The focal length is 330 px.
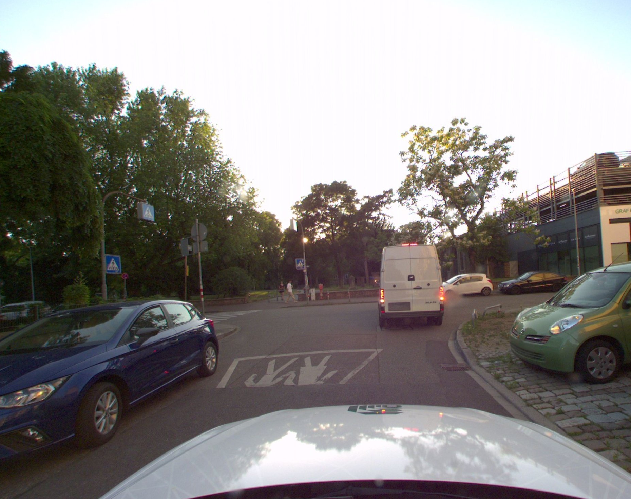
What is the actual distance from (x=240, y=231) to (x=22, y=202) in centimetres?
2353

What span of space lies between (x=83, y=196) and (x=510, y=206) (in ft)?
85.1

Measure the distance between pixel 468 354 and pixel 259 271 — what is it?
35.6 metres

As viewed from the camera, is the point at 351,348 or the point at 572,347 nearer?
the point at 572,347

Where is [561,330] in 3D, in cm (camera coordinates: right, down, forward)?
(337, 107, 394)

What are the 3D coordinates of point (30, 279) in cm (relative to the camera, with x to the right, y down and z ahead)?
(-2552, 292, 3486)

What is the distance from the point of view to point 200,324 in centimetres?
612

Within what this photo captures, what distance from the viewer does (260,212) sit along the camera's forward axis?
1356 inches

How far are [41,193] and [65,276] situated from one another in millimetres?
29132

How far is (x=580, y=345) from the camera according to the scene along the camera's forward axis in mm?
3781

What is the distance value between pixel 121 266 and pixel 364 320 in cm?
1148

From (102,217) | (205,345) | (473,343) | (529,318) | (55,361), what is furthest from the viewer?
(102,217)

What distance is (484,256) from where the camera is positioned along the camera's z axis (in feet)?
106

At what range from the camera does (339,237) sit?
143 feet

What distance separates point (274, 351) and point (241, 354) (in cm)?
75

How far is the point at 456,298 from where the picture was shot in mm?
19569

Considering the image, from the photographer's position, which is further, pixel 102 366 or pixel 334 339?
pixel 334 339

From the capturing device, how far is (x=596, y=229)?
73.3 feet

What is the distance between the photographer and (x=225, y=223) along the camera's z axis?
31.8 metres

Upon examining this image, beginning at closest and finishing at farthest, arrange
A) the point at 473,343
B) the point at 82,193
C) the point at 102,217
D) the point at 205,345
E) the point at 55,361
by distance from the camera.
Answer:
the point at 55,361, the point at 205,345, the point at 473,343, the point at 82,193, the point at 102,217

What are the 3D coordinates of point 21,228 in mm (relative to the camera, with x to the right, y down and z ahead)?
(-5733, -365, 7717)

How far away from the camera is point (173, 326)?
5.30 meters

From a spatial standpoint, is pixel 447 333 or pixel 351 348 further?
pixel 447 333
